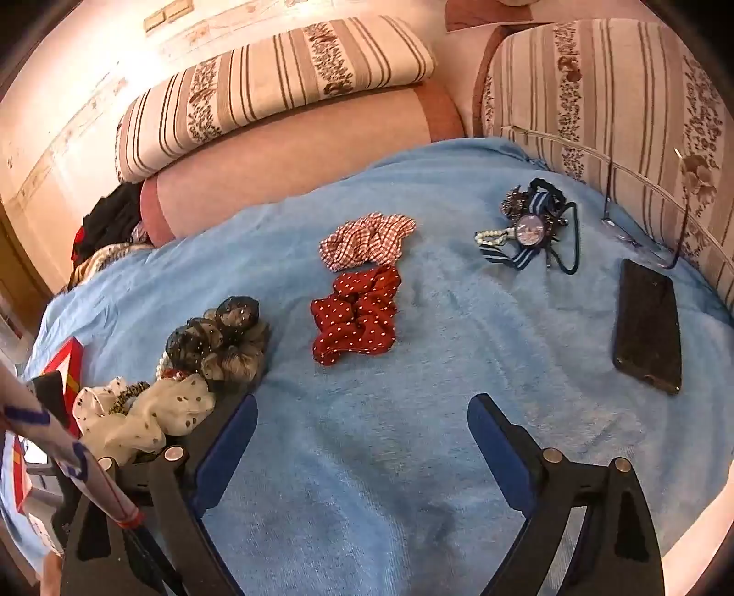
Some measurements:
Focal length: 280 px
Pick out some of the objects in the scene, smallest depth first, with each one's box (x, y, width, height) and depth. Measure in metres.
1. black sheer scrunchie: [166, 296, 103, 87]; 0.209 m
2. red polka dot scrunchie: [311, 265, 90, 101]; 0.215 m
3. red polka dot scrunchie: [319, 212, 97, 59]; 0.269 m

